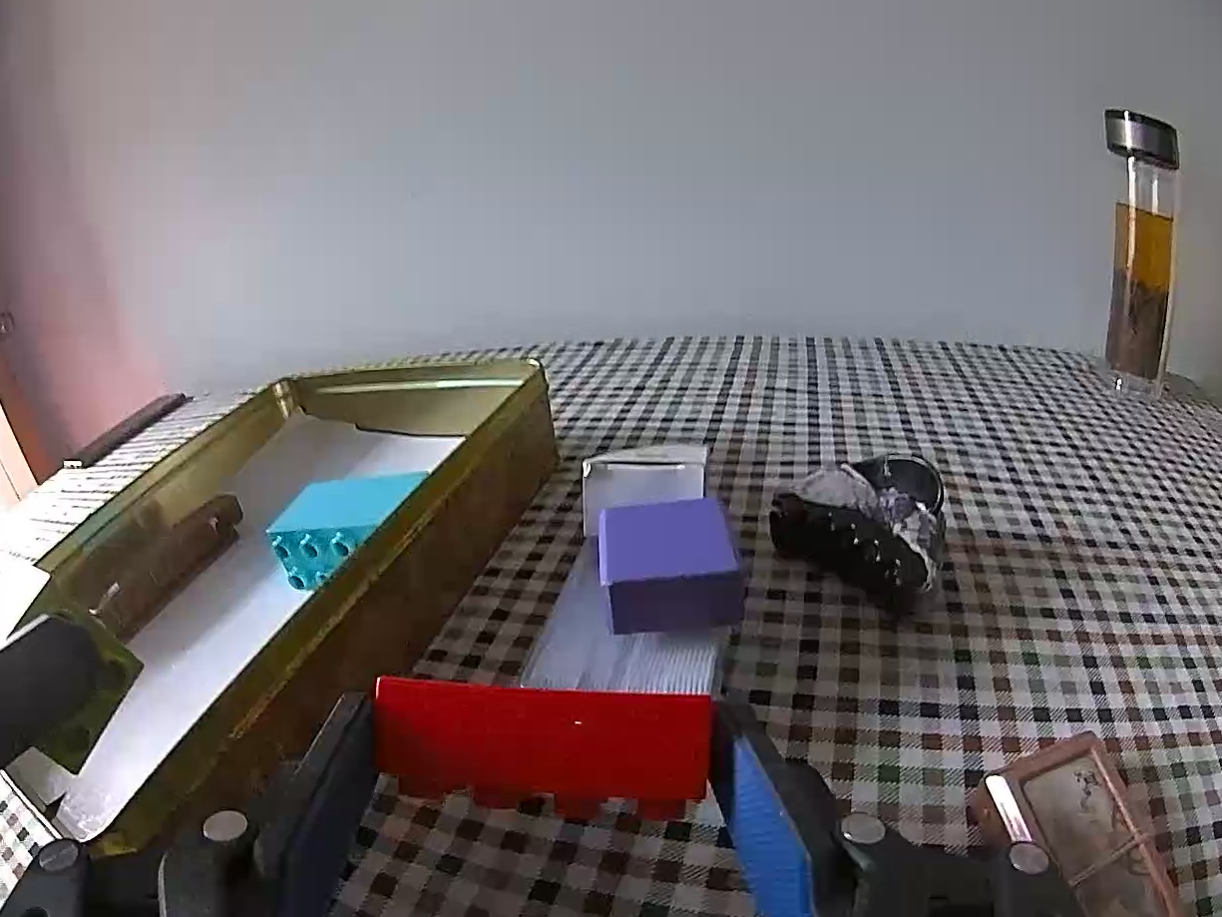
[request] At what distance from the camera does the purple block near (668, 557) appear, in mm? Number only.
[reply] 162
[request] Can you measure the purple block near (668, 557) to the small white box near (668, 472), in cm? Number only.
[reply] 3.9
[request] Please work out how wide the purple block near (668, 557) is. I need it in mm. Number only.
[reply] 37
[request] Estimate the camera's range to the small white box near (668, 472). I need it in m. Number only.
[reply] 0.190
